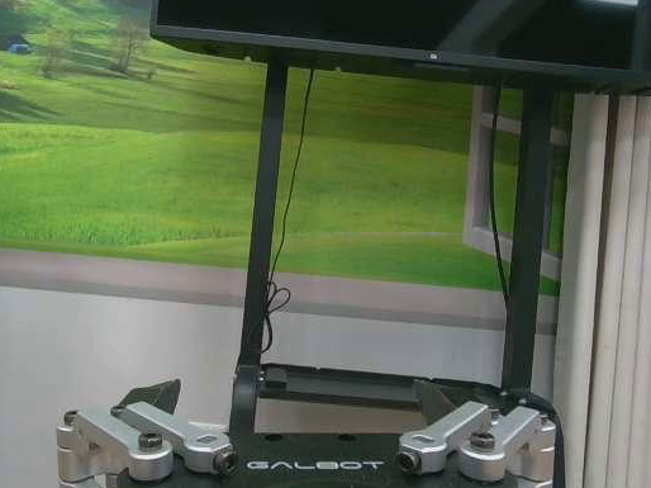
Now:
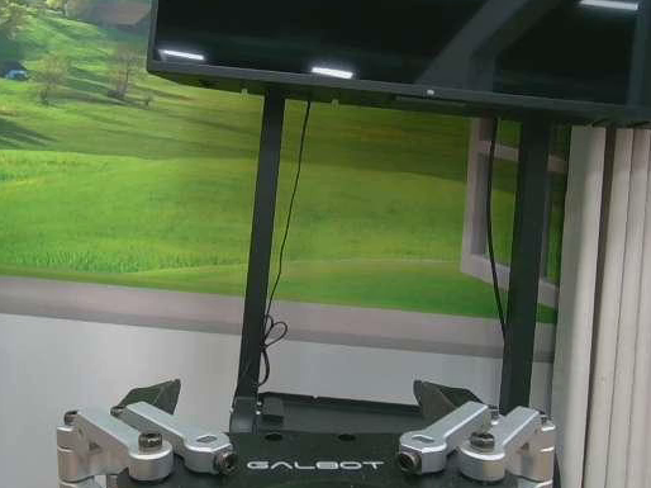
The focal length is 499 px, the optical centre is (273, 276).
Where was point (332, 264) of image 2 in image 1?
[334, 236]
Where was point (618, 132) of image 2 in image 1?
[621, 100]
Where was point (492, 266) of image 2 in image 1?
[494, 238]
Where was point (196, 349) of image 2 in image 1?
[199, 321]
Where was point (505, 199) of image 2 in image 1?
[508, 172]
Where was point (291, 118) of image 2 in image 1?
[293, 90]
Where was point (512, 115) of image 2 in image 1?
[515, 83]
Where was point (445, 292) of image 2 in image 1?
[447, 264]
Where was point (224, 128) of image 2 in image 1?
[227, 101]
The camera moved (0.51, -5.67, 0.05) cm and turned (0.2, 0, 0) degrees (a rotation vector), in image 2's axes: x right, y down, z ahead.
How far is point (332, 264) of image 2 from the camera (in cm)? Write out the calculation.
Match in image 1: (334, 236)
Lens distortion: small
Without the rotation = (334, 236) rotated by (-0.2, 0, 0) degrees = (334, 238)
Disparity in y = 238 - 264 = -26 px
Pixels from centre = 238 - 276 = -38 px
Depth = (focal length * move down - pixels from centre * move ahead) / disparity = (499 * (-5.67) - (-38) * 0.05) / (-26) = (-2829.33 - (-1.9)) / (-26) = -2827.43 / (-26) = 108.7 cm
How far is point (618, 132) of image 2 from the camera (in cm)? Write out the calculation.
Match in image 1: (621, 100)
Lens distortion: small
Without the rotation = (621, 100) rotated by (-0.2, 0, 0) degrees = (621, 102)
Disparity in y = 102 - 132 = -30 px
Pixels from centre = 102 - 276 = -174 px
Depth = (focal length * move down - pixels from centre * move ahead) / disparity = (499 * (-5.67) - (-174) * 0.05) / (-30) = (-2829.33 - (-8.7)) / (-30) = -2820.63 / (-30) = 94.0 cm
